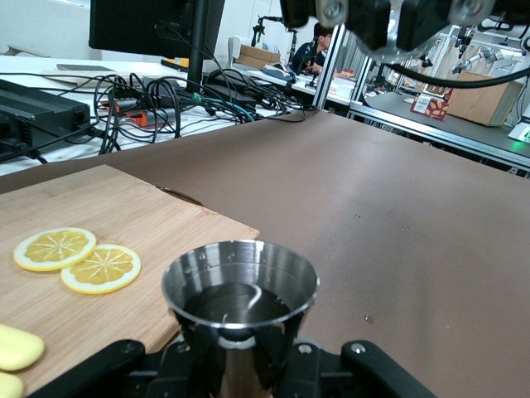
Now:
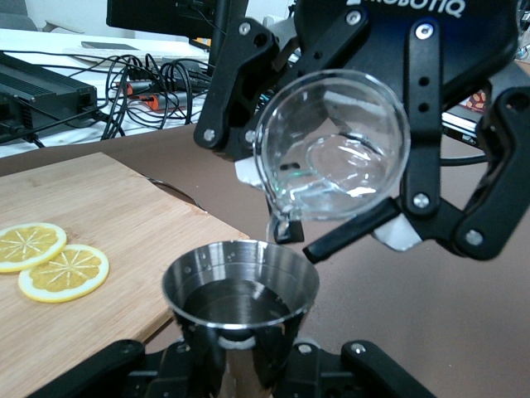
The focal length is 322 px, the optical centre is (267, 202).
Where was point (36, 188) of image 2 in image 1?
[53, 198]
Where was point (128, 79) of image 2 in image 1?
[114, 97]
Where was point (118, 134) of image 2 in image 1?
[114, 149]
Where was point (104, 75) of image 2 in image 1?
[90, 95]
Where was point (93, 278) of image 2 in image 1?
[130, 271]
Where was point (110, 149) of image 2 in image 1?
[113, 161]
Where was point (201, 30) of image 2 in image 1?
[178, 50]
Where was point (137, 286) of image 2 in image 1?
hidden
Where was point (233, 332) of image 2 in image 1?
on the gripper
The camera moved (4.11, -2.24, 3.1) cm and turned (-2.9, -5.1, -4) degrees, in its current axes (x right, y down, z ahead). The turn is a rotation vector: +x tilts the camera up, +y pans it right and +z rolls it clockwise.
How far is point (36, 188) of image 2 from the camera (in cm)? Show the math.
Match in image 1: (53, 198)
Lens distortion: small
Without the rotation = (53, 198) rotated by (2.9, 5.1, 4) degrees = (93, 169)
Disparity in x = 93 − 36 = 57 px
Pixels from centre = 93 − 267 = -174 px
Depth = (focal length × move right − pixels from centre × move ahead) ÷ disparity = (322 × 4.11 − (-174) × 3.1) ÷ 57 = (1323.42 − (-539.4)) ÷ 57 = 1862.82 ÷ 57 = 32.7 cm
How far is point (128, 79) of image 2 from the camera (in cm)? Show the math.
Match in image 1: (114, 97)
Lens distortion: small
Without the rotation = (114, 97) rotated by (2.9, 5.1, 4) degrees = (153, 74)
Disparity in x = 153 − 128 = 25 px
Pixels from centre = 153 − 267 = -114 px
Depth = (focal length × move right − pixels from centre × move ahead) ÷ disparity = (322 × 4.11 − (-114) × 3.1) ÷ 25 = (1323.42 − (-353.4)) ÷ 25 = 1676.82 ÷ 25 = 67.1 cm
